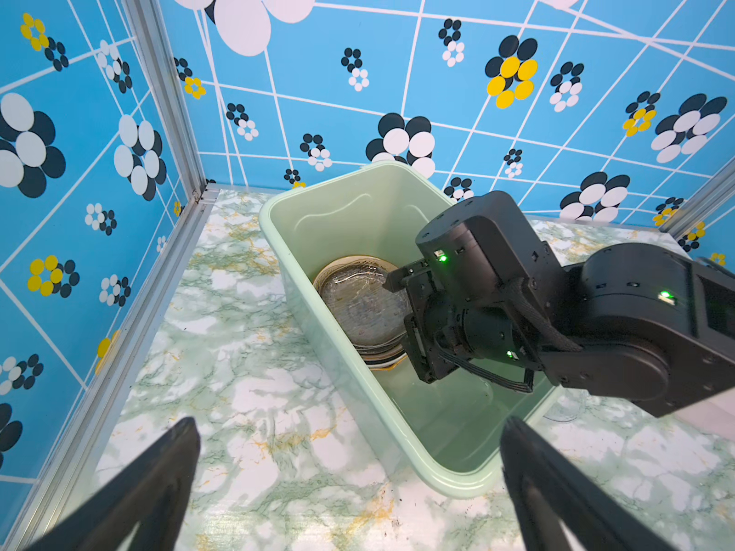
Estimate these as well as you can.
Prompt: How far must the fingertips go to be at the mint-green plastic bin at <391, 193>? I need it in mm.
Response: roughly 443 mm

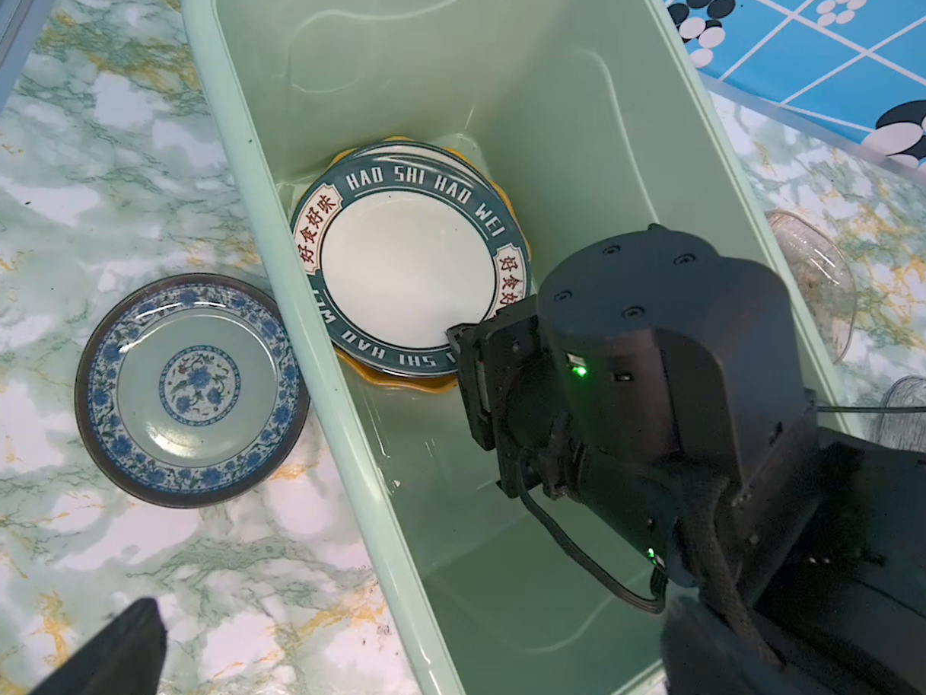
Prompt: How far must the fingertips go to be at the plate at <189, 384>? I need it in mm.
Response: roughly 315 mm

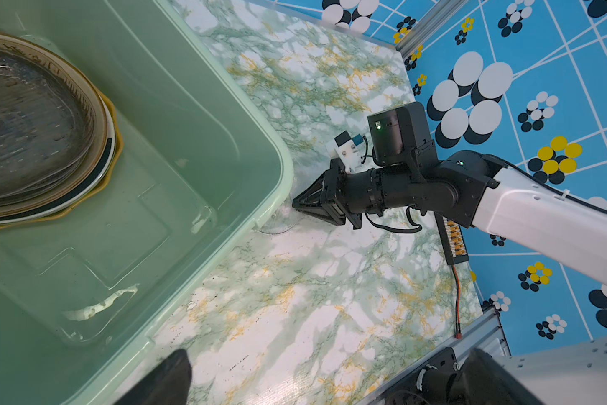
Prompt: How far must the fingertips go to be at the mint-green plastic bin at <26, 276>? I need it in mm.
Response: roughly 360 mm

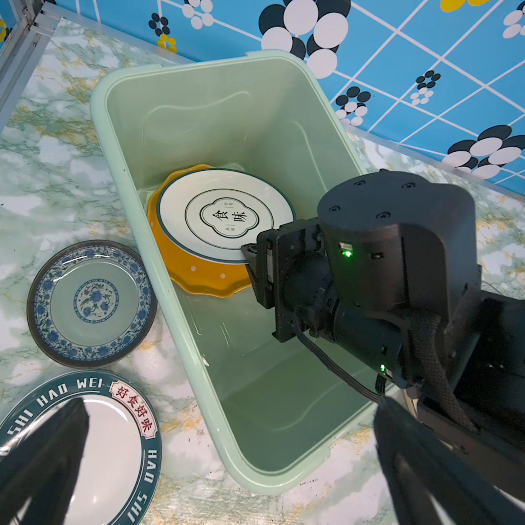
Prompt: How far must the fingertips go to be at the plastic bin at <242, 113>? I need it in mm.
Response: roughly 375 mm

